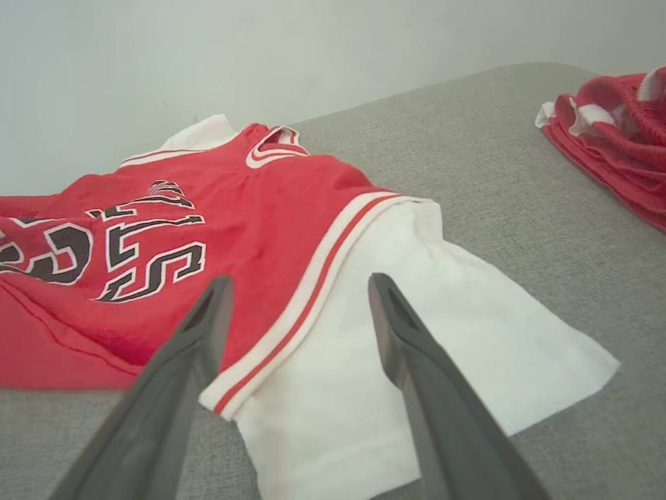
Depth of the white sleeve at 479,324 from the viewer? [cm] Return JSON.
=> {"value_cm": 14.5}
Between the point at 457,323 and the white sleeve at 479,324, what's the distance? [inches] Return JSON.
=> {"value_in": 0.4}
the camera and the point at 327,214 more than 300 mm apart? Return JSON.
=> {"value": false}
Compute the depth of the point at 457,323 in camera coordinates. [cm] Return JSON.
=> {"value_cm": 14.6}
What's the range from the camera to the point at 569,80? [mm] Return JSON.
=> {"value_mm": 347}
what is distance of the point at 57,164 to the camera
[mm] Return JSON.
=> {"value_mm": 552}
